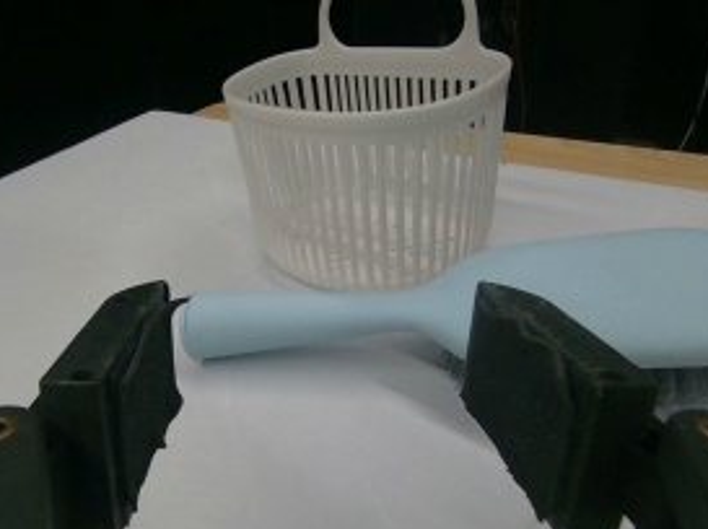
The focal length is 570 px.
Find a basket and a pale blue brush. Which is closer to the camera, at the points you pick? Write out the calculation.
Basket: at (366, 123), depth ≈ 21.6 cm
Pale blue brush: at (691, 296), depth ≈ 18.1 cm
Depths: 18.1 < 21.6
Answer: pale blue brush
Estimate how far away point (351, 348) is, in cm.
25.0
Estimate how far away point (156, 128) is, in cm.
55.8
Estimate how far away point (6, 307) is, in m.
0.328
